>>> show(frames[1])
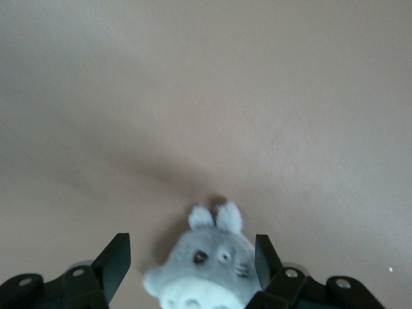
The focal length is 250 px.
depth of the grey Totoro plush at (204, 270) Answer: 6.9 inches.
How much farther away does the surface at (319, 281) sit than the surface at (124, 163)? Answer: 1.5 inches.
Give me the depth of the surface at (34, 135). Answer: 8.0 inches.
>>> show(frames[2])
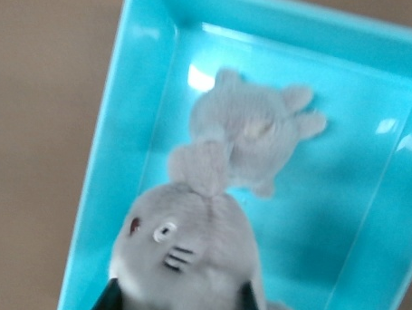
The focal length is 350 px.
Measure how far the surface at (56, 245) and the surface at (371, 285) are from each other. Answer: 12.7 inches.
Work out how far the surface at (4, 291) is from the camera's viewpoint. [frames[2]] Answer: 16.2 inches.
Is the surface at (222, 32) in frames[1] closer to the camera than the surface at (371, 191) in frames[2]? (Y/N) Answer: Y.
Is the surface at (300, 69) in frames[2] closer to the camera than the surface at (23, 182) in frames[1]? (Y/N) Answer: N.
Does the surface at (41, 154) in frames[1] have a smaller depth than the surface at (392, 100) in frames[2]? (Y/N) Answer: Y.
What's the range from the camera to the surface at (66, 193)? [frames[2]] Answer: 14.9 inches.
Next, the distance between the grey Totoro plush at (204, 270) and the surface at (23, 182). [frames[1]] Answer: 6.6 inches.
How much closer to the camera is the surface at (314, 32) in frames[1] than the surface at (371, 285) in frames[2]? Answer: 2.8 inches.
